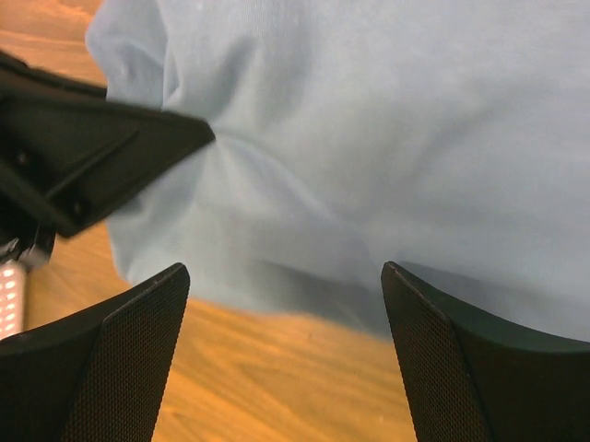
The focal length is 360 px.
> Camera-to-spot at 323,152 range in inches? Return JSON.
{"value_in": 6.1}
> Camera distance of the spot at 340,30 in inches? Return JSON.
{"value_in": 5.8}
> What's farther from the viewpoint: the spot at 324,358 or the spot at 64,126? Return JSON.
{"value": "spot at 324,358"}
